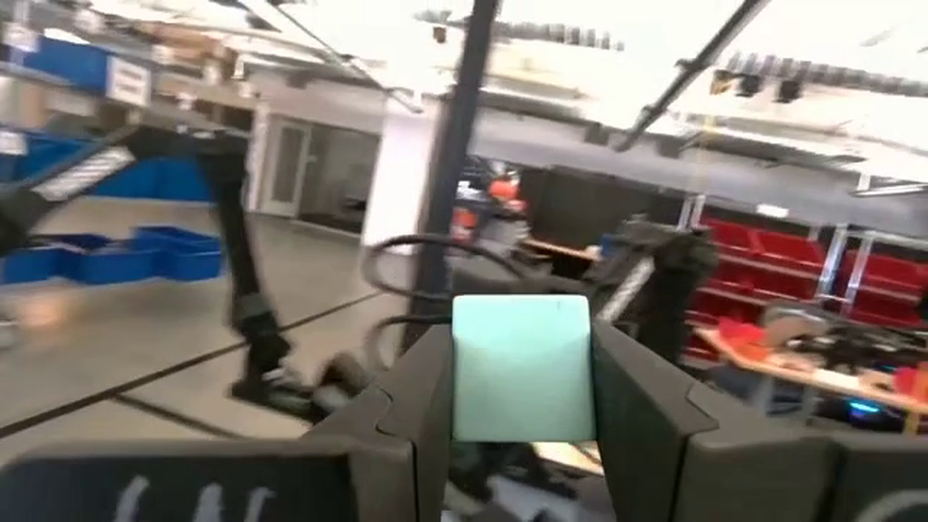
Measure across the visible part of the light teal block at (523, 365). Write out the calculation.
Real span ≈ 3.0 cm
Edge pixels: (523, 296), (523, 441)
Apparent span = 441 - 296 = 145 px
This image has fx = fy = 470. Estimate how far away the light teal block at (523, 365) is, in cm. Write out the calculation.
Depth = focal length · real span / apparent span = 470 · 3.0 / 145 = 9.7 cm
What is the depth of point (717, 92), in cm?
403.9
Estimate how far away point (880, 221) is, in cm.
390.5
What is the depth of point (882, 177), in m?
3.93
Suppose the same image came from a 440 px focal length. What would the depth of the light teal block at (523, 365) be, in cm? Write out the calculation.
Depth = focal length · real span / apparent span = 440 · 3.0 / 145 = 9.1 cm
